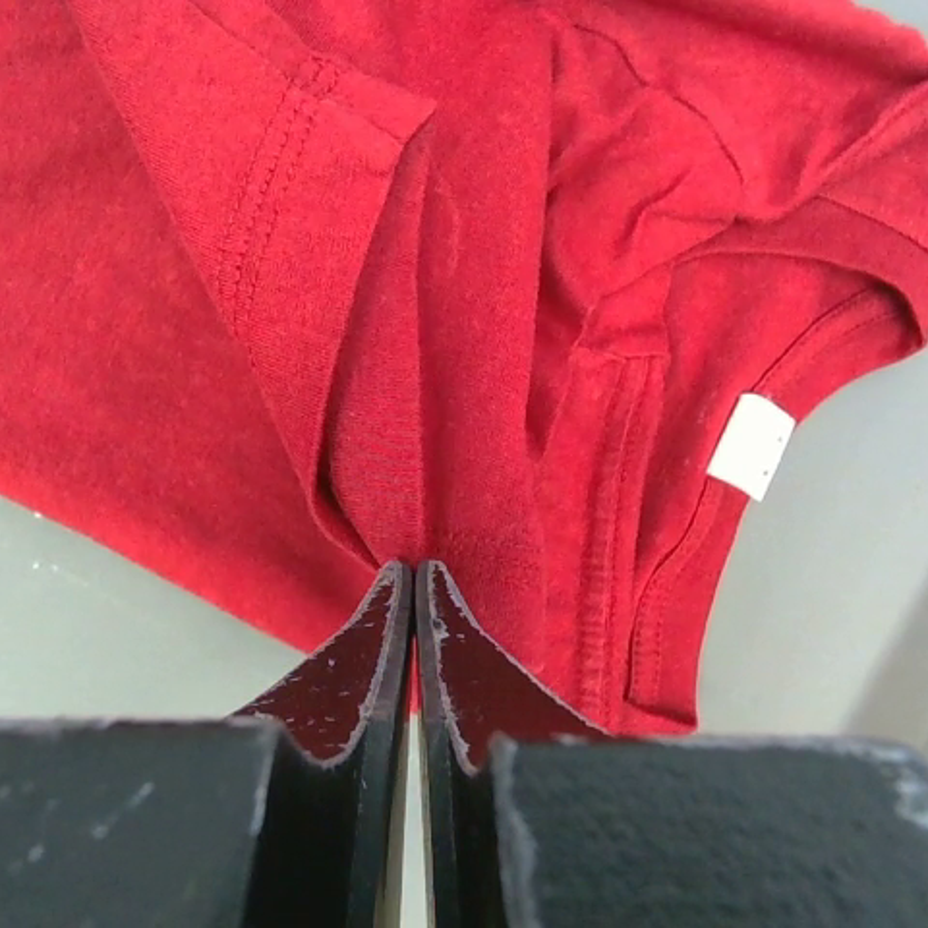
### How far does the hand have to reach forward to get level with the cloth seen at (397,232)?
6.6 cm forward.

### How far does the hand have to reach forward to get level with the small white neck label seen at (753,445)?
6.4 cm forward.

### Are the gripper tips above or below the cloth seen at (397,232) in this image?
The gripper tips appear below the cloth seen at (397,232) in the image.

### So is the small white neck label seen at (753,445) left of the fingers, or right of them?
It's right for the small white neck label seen at (753,445).

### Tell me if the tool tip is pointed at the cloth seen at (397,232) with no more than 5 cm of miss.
yes

